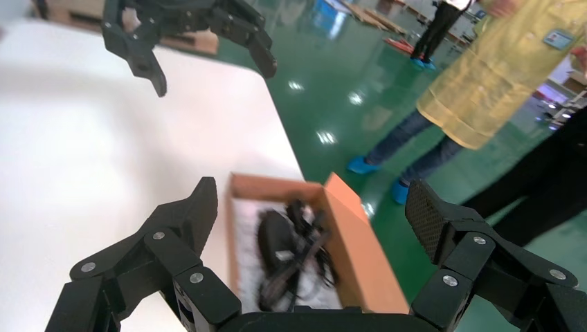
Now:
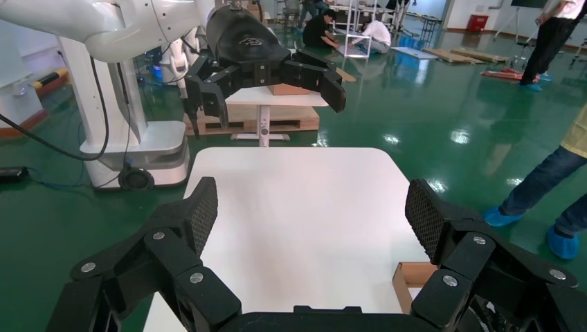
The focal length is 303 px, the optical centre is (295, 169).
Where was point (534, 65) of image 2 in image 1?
[423, 43]
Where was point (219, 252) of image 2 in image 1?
[17, 142]
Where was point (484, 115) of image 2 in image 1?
[378, 79]
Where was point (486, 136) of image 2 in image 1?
[376, 99]
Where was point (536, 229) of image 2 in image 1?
[388, 180]
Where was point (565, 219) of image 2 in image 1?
[407, 172]
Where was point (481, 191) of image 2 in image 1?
[356, 143]
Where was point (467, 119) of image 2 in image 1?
[365, 80]
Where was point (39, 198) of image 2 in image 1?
out of view
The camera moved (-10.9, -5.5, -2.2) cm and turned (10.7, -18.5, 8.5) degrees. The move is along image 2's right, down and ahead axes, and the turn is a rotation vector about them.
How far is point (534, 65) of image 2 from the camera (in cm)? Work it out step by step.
Match in image 1: (423, 43)
Lens distortion: small
Without the rotation = (423, 43) rotated by (-10.7, 18.5, -8.5) degrees = (525, 60)
Parallax in x = 525 - 534 = -9 px, too small to triangulate
Depth ≈ 387.6 cm
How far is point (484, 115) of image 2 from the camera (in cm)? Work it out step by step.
Match in image 1: (378, 79)
Lens distortion: small
Without the rotation = (378, 79) rotated by (-10.7, 18.5, -8.5) degrees = (478, 110)
Parallax in x = 478 - 484 = -6 px, too small to triangulate
Depth ≈ 304.0 cm
